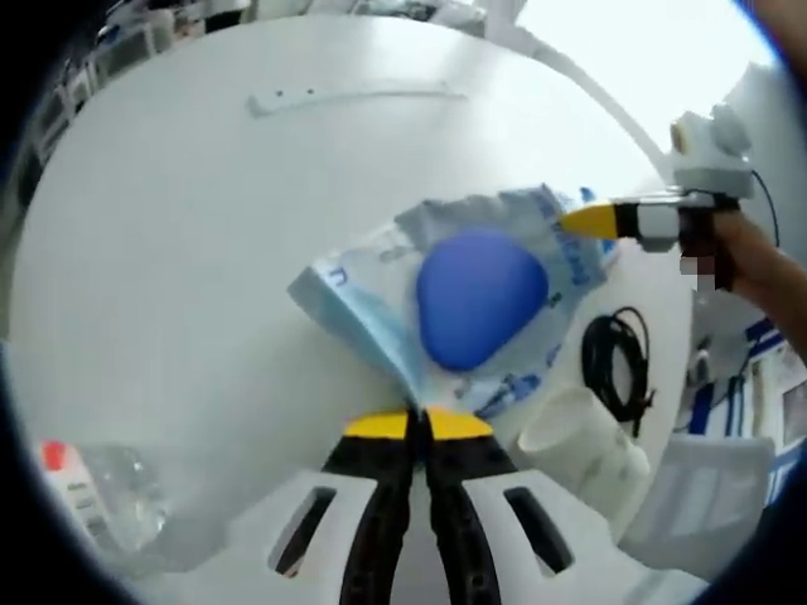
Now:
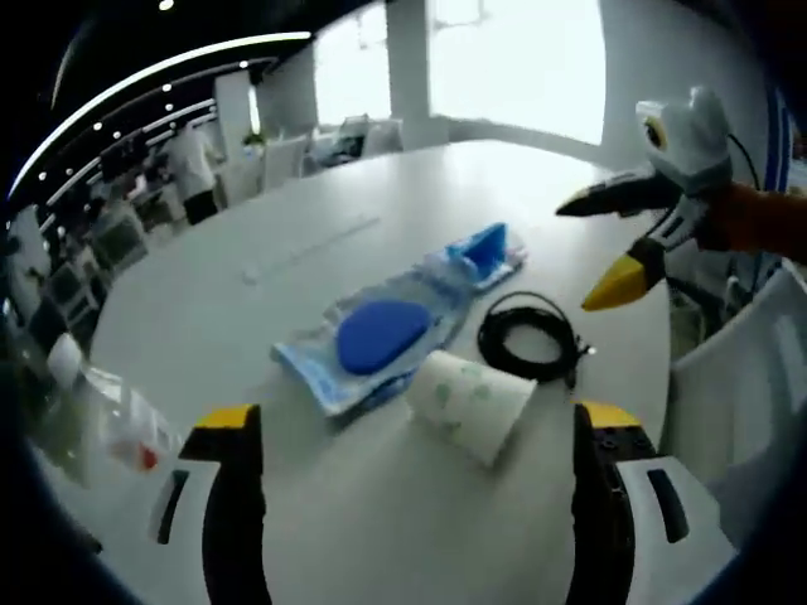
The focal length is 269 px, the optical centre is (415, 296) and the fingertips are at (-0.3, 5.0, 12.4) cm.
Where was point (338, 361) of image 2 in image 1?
[417, 332]
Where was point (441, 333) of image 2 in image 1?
[559, 326]
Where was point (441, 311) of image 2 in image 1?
[561, 287]
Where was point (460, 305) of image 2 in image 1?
[581, 289]
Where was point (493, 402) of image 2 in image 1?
[627, 481]
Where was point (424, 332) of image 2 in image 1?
[537, 312]
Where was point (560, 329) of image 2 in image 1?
[638, 365]
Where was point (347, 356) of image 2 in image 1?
[434, 329]
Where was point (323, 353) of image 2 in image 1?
[393, 307]
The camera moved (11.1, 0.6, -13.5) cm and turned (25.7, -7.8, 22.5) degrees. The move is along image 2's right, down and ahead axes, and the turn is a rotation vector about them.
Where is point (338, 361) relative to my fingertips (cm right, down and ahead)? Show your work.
In image 1: (417, 332)
Lens distortion: small
Corrected for the turn = (417, 332) rotated by (-25.7, 7.8, -22.5) degrees = (501, 458)
Disparity in x = 501 - 338 = 163 px
Pixels from centre = 501 - 415 = 86 px
Depth = (focal length * move right - pixels from centre * move ahead) / disparity = (269 * 11.1 - 86 * (-13.5)) / 163 = (2985.9 - (-1161)) / 163 = 4146.9 / 163 = 25.4 cm
Right of the camera ≈ -7.7 cm
Down from the camera ≈ 6.4 cm
From the fingertips = (right, down, depth) - fingertips = (-7.7, 6.4, 25.4) - (-0.3, 5.0, 12.4) = (-7.4, 1.4, 13.0) cm
Is that point where the fingertips would close? no
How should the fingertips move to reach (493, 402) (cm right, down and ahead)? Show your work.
In image 1: (627, 481)
Lens distortion: too large to triangulate
Depth by eye ≈ 15.7 cm
Right of the camera ≈ 5.0 cm
Down from the camera ≈ 6.8 cm
From the fingertips = (right, down, depth) - fingertips = (5.0, 6.8, 15.7) - (-0.3, 5.0, 12.4) = (5.3, 1.8, 3.3) cm
Is that point where the fingertips would close? no
